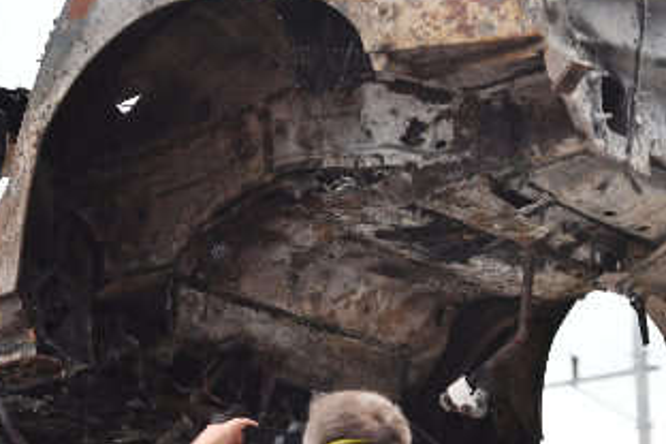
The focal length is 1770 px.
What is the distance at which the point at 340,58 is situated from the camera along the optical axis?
4.08 meters

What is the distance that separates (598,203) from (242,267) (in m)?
1.07

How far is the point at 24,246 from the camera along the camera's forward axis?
4.30 meters

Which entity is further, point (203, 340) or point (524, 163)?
point (203, 340)

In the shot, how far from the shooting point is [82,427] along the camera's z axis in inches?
184

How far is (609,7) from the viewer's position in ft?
12.8

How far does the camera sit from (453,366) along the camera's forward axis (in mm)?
5230

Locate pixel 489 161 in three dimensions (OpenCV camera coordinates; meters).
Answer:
(0.35, -0.14, 3.95)

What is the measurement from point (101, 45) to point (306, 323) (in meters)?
1.04

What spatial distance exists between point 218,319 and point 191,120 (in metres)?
0.58

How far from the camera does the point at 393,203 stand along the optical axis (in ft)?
14.0

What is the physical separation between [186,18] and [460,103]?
0.78 meters

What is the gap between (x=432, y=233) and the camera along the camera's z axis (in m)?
4.41

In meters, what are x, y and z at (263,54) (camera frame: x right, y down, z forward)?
(-0.17, -0.40, 4.34)

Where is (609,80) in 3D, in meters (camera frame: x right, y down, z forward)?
(0.61, -0.31, 3.90)

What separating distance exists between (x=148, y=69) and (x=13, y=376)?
2.72 feet

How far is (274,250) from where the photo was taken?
4.66 m

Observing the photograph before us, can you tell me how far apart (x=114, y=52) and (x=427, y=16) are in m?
0.92

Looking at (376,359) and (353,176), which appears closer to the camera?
(353,176)

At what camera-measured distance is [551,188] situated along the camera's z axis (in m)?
4.02

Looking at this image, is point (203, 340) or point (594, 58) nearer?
point (594, 58)
